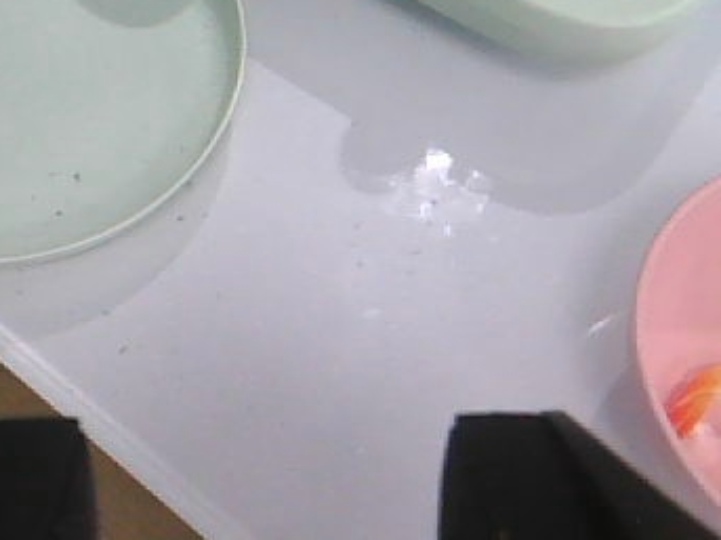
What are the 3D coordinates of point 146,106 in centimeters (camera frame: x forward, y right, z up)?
(39.2, -8.3, 6.3)

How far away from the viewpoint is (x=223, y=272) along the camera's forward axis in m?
0.374

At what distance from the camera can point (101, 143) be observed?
38.4 centimetres

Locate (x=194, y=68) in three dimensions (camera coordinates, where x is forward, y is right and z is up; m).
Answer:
(0.401, -0.065, 0.080)

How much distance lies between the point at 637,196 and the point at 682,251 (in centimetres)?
6.6

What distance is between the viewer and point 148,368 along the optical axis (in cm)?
35.7

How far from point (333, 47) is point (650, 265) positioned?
0.164m

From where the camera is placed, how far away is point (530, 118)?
0.411 meters

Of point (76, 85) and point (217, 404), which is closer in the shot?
point (217, 404)

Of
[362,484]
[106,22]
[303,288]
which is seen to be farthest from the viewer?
[106,22]

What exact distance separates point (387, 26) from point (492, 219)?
95 mm

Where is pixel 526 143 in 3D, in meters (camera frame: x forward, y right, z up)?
(0.406, 0.063, 0.049)

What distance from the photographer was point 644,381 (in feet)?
1.007

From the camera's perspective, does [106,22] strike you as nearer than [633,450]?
No

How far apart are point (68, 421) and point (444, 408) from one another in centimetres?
25.9

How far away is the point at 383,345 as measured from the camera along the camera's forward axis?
36.8cm

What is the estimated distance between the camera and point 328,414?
1.169 ft

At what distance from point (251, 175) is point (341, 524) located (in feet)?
0.434

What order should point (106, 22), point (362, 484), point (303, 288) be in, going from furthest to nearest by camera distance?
point (106, 22)
point (303, 288)
point (362, 484)

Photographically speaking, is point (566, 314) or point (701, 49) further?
point (701, 49)

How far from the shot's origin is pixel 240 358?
36.1 cm

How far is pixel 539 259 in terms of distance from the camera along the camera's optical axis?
387 mm

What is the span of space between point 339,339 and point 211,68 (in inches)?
4.73
